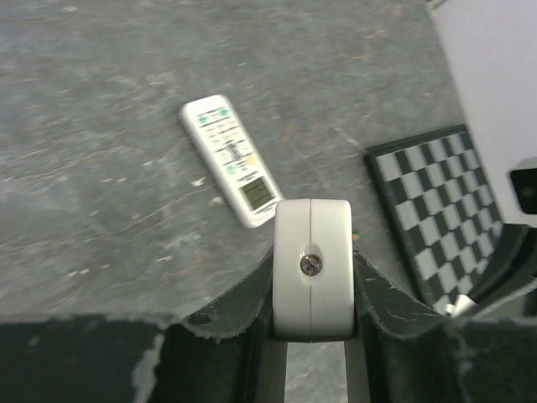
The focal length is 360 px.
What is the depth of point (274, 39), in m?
0.451
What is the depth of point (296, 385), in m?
0.352
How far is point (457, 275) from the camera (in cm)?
54.3
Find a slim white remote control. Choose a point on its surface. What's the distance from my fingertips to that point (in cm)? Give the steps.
Where the fingertips would meet: at (316, 248), depth ≈ 14.9 cm
Slim white remote control: at (207, 115), depth ≈ 34.0 cm
Forward = object depth - fingertip depth = 34.0 - 14.9 = 19.1 cm
Right of the fingertips ≈ -10.5 cm
Down from the fingertips ≈ -10.0 cm
Total distance = √(forward² + right² + down²) = √(19.1² + (-10.5)² + (-10.0)²) = 24.0 cm
